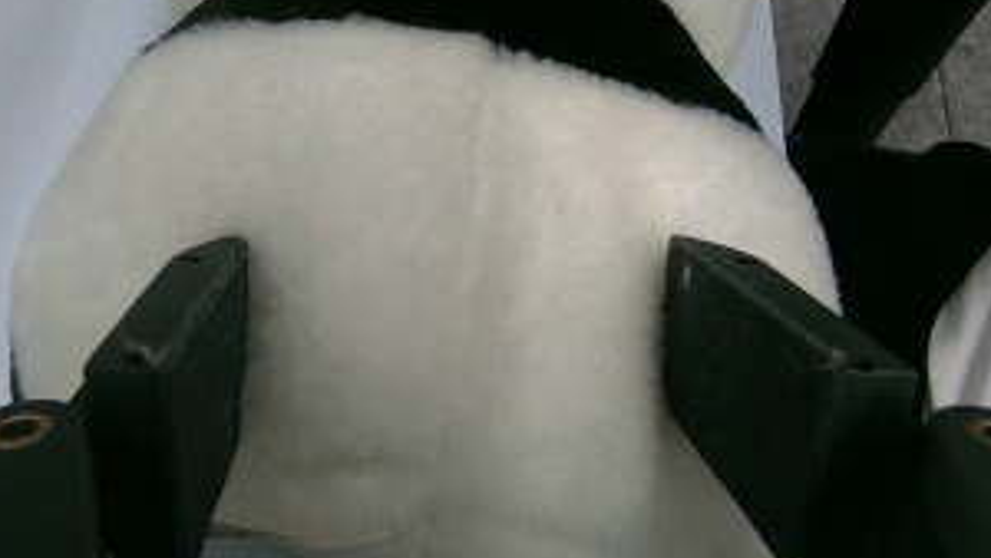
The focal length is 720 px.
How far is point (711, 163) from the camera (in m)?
0.101
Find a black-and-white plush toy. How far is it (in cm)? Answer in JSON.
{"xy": [427, 104], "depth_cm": 10.5}
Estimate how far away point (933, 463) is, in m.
0.061
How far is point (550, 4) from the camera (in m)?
0.114
